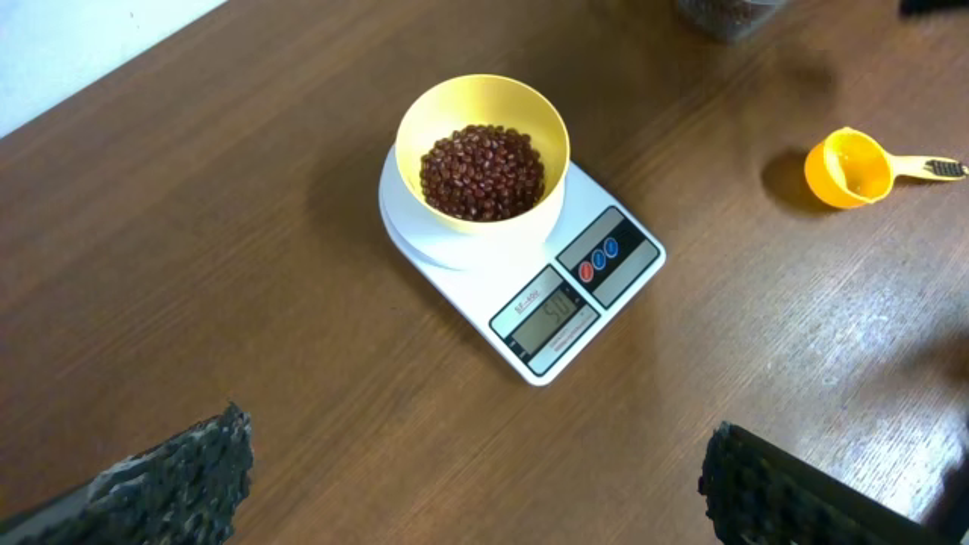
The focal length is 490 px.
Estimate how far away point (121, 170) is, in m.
0.43
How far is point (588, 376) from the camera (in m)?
0.37
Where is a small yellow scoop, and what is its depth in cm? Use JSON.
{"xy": [853, 168], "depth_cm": 41.7}
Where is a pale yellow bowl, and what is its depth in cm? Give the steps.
Position in the image: (479, 99)
Edge pixels: (395, 152), (568, 156)
Span in the image = √((568 − 395)² + (156 − 152)²) = 173 px
True span ≈ 12.1 cm
Distance from the camera = focal length × true span / span in the image = 490 × 12.1 / 173 = 34.3 cm
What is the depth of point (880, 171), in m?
0.40
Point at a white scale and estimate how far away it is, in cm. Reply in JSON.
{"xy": [539, 292], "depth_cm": 37.1}
